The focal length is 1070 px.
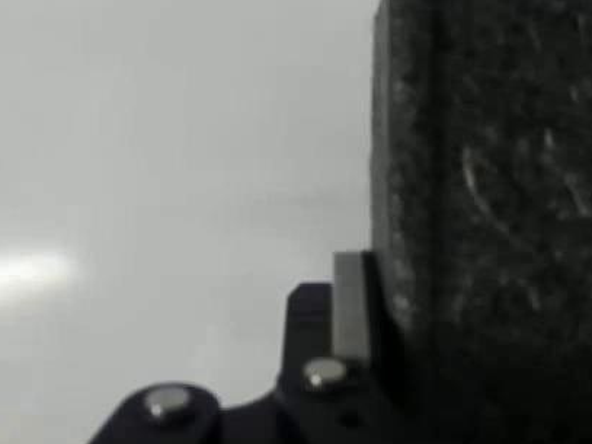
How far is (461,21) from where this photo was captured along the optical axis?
0.142 metres

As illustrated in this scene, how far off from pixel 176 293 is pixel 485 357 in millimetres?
61

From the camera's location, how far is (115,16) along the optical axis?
0.181 meters

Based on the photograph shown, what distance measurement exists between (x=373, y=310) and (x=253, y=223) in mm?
43

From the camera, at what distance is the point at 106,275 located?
0.593 feet

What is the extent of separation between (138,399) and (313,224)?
7.0 centimetres

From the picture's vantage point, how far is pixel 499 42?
142mm

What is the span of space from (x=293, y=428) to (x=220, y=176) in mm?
72

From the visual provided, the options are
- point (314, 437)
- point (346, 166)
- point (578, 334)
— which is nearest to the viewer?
point (314, 437)

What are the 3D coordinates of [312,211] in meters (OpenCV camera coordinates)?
(0.003, -0.002, 0.180)

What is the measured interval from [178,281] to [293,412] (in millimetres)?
67

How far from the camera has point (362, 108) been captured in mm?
180

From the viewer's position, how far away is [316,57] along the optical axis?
180mm

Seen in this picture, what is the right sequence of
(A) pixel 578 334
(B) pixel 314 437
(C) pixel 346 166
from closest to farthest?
(B) pixel 314 437 < (A) pixel 578 334 < (C) pixel 346 166

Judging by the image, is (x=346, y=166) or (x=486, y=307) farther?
(x=346, y=166)

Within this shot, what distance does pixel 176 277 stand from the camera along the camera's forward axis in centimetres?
18.1

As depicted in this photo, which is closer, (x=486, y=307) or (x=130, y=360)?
(x=486, y=307)

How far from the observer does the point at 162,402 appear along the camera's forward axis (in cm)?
11.6

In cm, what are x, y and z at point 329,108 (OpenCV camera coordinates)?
(0.6, -1.9, 18.0)

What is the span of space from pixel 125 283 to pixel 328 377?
0.222 feet

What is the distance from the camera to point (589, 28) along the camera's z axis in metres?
0.141

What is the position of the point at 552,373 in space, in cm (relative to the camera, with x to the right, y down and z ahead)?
(3.5, 2.0, 14.1)

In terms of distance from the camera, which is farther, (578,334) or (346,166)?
(346,166)
